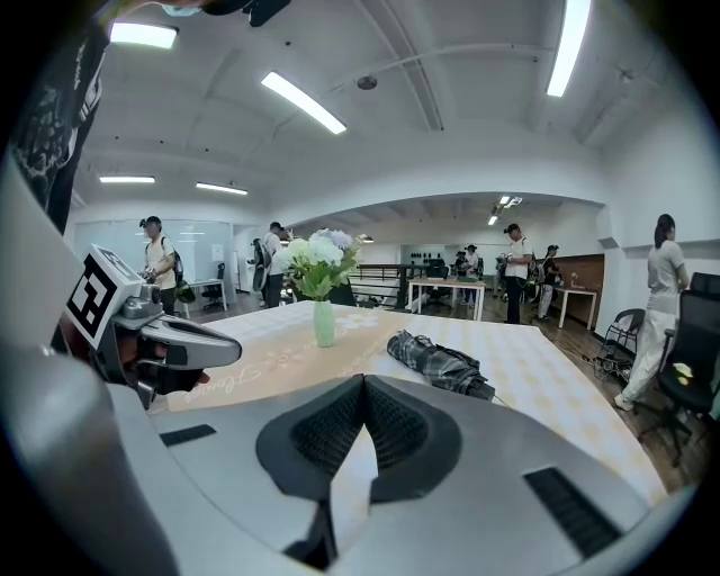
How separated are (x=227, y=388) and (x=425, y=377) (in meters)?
0.39

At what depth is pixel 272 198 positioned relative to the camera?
4625 mm

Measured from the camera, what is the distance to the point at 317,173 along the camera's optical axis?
3.63m

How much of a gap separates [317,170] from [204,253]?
3.74 metres

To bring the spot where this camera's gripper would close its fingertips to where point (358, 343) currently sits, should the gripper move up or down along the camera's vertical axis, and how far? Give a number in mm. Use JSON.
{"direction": "down", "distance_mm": 107}

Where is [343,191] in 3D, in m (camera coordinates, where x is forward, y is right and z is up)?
(3.369, -0.392, 2.080)

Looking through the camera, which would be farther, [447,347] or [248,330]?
[248,330]

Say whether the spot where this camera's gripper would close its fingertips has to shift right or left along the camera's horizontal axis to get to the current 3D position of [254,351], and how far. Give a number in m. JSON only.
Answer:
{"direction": "left", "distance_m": 0.283}

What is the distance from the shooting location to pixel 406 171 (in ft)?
8.76

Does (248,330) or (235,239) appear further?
(235,239)

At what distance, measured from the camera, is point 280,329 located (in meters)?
0.57

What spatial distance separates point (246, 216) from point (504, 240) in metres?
8.14

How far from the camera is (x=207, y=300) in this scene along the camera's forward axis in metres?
3.73

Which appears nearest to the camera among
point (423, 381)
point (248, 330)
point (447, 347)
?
point (423, 381)

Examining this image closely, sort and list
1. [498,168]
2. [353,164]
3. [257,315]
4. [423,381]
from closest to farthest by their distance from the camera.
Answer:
[423,381]
[257,315]
[498,168]
[353,164]

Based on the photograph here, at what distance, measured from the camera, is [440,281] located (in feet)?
9.51

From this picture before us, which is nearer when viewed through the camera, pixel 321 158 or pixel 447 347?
pixel 447 347

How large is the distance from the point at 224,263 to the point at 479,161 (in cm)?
626.7

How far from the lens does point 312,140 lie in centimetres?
288.6

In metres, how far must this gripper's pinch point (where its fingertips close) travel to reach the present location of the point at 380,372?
0.27

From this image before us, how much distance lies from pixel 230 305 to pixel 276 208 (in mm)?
3125

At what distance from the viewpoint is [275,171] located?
3.91m

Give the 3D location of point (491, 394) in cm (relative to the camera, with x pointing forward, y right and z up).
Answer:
(19.9, 19.8, -16.3)

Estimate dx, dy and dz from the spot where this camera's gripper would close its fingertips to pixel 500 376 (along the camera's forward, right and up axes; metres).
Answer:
(0.177, 0.304, -0.136)

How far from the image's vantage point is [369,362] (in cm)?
37.9

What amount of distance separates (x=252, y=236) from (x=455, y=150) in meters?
5.76

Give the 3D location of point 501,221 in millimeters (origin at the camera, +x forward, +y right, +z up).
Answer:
(4441, 4545, 2202)
